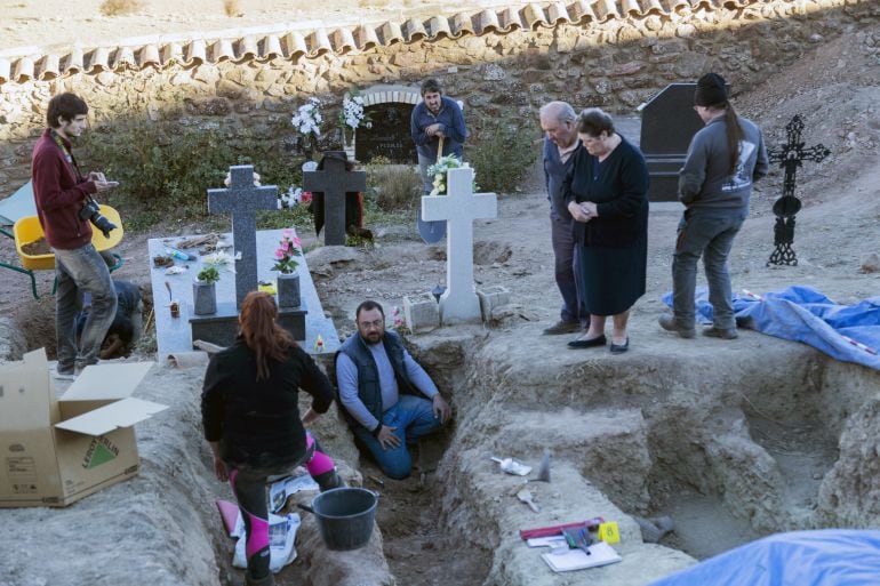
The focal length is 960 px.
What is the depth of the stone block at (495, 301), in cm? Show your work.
Opposite edges: (489, 286), (489, 322)
Actual size: about 28.6 cm
Size in pixels = 322 - 286 = 36 px
Depth = focal length * actual size / size in pixels = 960 * 28.6 / 36 = 762.7 cm
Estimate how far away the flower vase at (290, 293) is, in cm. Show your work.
Opposite edges: (287, 273), (289, 308)
Actual size: about 26.8 cm
Size in pixels = sqrt((289 - 287)^2 + (308 - 273)^2) = 35 px
Depth = focal length * actual size / size in pixels = 960 * 26.8 / 35 = 735.1 cm
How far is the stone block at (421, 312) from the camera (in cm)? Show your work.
Opposite edges: (421, 293), (421, 332)
Actual size: about 31.3 cm
Size in pixels = 332 - 293 = 39 px
Depth = focal length * actual size / size in pixels = 960 * 31.3 / 39 = 770.5 cm
